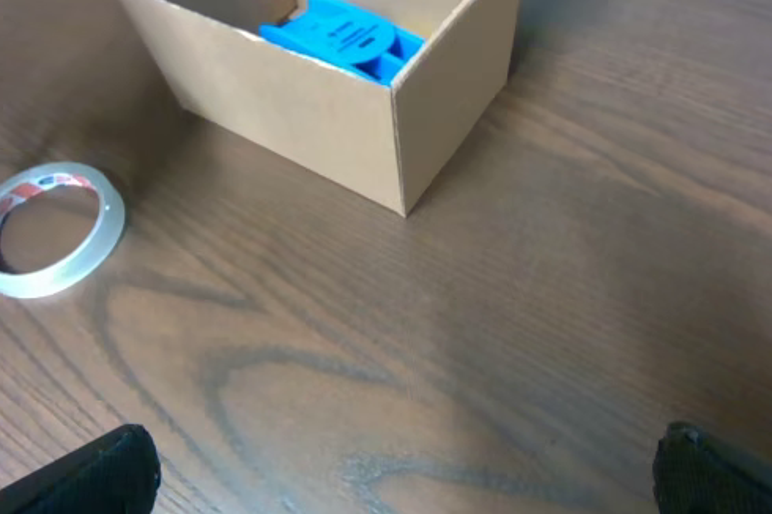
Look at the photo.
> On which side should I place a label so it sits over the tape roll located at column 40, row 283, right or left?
left
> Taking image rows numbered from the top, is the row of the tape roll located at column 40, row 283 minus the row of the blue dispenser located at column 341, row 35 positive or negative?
positive
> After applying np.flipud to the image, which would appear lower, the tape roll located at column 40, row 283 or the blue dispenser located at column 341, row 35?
the blue dispenser
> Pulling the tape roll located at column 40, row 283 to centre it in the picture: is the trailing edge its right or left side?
left
